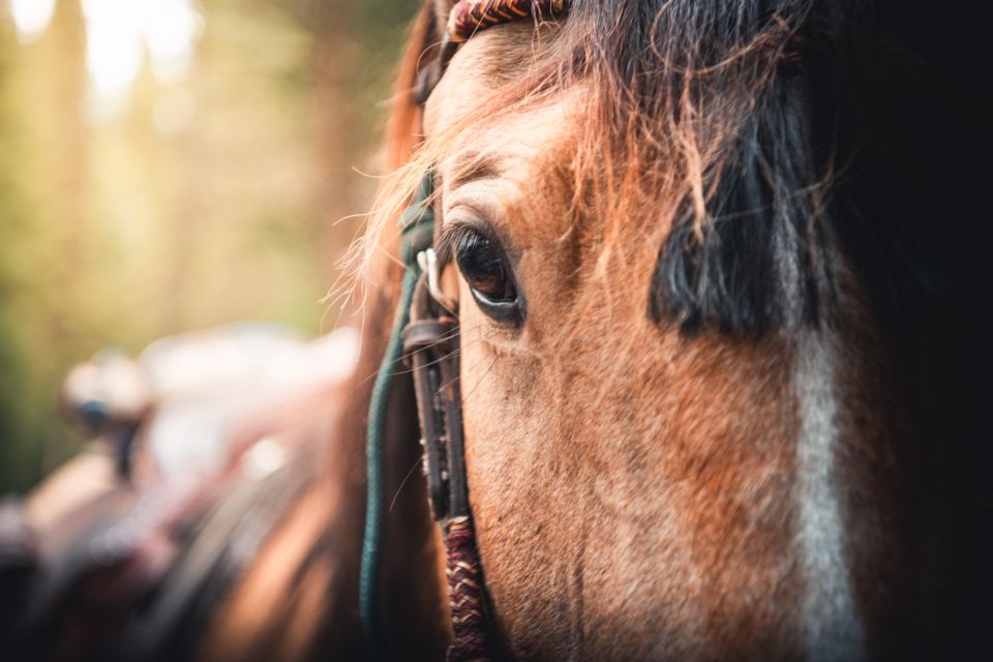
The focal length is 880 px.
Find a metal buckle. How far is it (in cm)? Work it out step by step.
Location: (434, 278)
Edge pixels: (422, 250), (452, 313)
Span in pixels = √((452 − 422)² + (313 − 250)²) = 70 px
Real span ≈ 3.6 cm
Depth = focal length × real span ÷ span in pixels = 880 × 3.6 ÷ 70 = 45.3 cm
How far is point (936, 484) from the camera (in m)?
0.33
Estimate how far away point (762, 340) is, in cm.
32.6
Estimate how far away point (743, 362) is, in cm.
32.6
